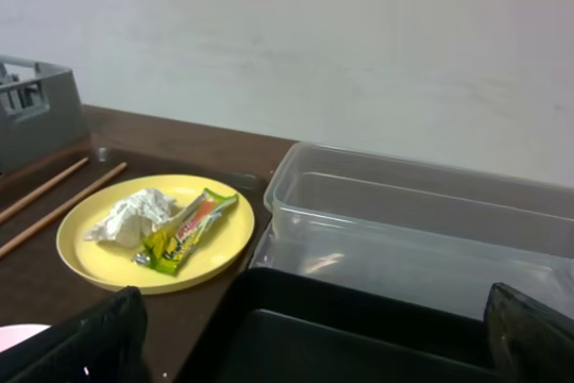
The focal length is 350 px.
How long is a straight line from the fingertips to the snack wrapper near [173, 243]?
1) 26.9 centimetres 2) 44.5 centimetres 3) 73.5 centimetres
-> 1
The yellow plate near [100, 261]: nearer than 22 centimetres to the end effector's fingertips?
1) No 2) Yes
-> 1
